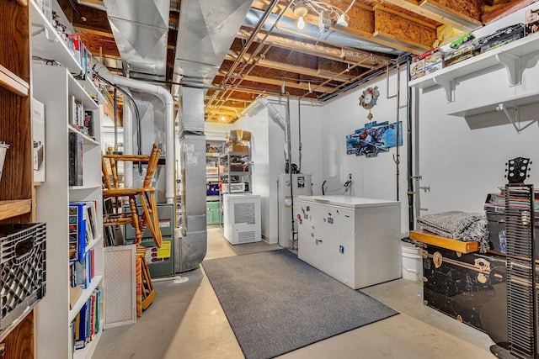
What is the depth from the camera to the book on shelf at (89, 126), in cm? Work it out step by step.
Edge pixels: (87, 110), (88, 136)
Actual size across the view ≈ 20.1 cm
Apparent size = √((88 - 87)² + (136 - 110)²) = 26 px
Focal length ≈ 240 px
Distance = focal length × actual size / apparent size = 240 × 20.1 / 26 = 185.5 cm
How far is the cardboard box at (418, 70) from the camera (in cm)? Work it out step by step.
Edge pixels: (415, 57), (415, 79)
Actual size across the view ≈ 24.7 cm
Apparent size = 79 - 57 = 22 px
Distance = focal length × actual size / apparent size = 240 × 24.7 / 22 = 269.5 cm
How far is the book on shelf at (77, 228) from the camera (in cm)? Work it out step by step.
Edge pixels: (77, 202), (78, 260)
Actual size across the view ≈ 35.8 cm
Apparent size = √((78 - 77)² + (260 - 202)²) = 58 px
Distance = focal length × actual size / apparent size = 240 × 35.8 / 58 = 148.1 cm
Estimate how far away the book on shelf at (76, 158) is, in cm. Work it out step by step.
Edge pixels: (76, 132), (75, 186)
Actual size across the view ≈ 32.2 cm
Apparent size = √((76 - 75)² + (186 - 132)²) = 54 px
Distance = focal length × actual size / apparent size = 240 × 32.2 / 54 = 143.1 cm
